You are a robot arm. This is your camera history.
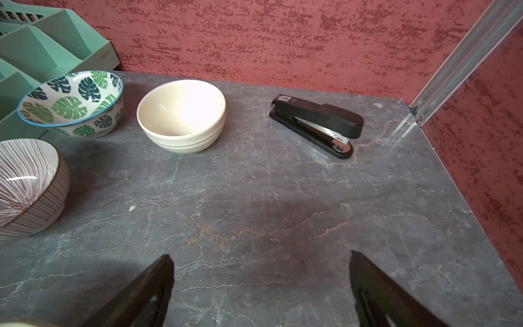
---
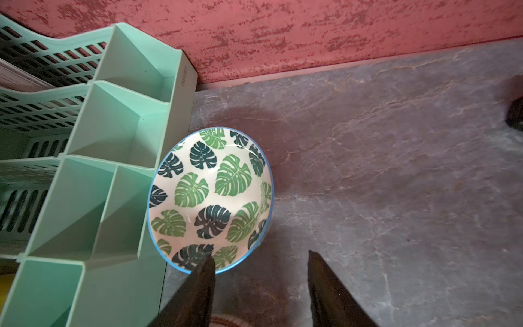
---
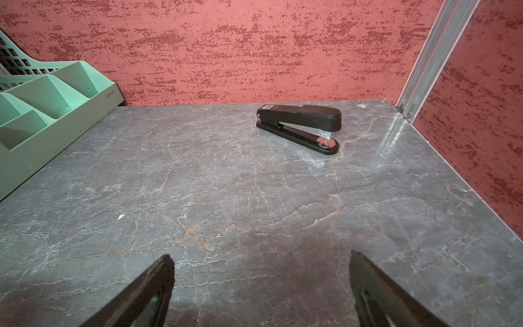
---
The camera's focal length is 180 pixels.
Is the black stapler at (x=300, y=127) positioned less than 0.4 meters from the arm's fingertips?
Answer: Yes.
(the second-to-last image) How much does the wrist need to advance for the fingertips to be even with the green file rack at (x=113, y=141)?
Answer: About 0.137 meters.
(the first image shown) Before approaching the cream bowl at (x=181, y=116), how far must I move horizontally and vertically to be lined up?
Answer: Left by 0.124 meters, then up by 0.016 meters.
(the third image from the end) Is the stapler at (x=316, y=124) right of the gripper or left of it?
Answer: Right.
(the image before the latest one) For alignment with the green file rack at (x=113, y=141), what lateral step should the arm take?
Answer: Left by 0.171 meters.
